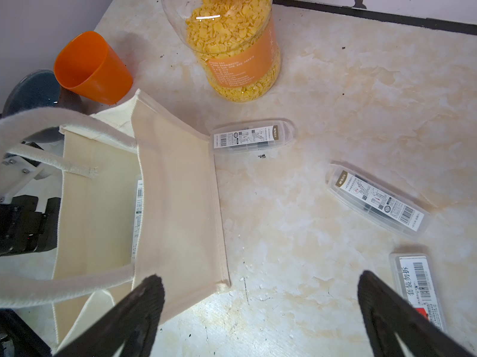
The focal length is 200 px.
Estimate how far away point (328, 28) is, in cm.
38.0
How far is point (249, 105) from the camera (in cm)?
37.3
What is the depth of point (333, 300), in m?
0.274
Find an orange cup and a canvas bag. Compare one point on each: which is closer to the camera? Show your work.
Orange cup: pixel (89, 50), depth: about 41.2 cm
Canvas bag: pixel (135, 139), depth: about 21.3 cm
Comparison: 21.3 < 41.2
Answer: canvas bag
